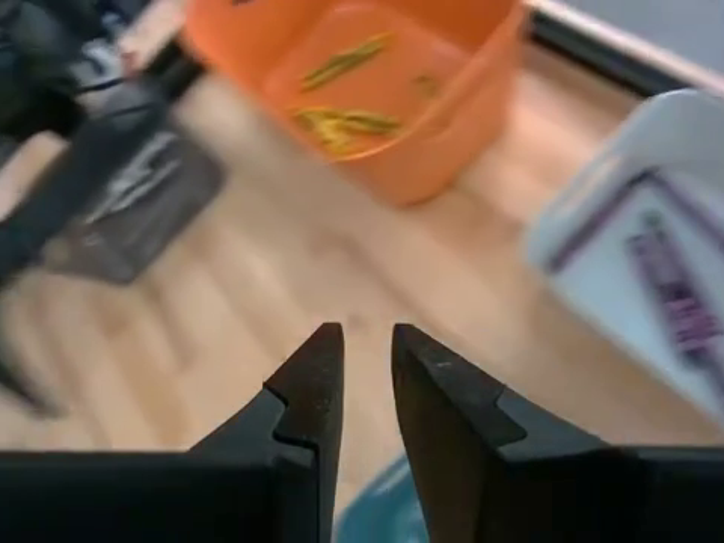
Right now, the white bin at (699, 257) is thirty-one centimetres from the gripper tips.
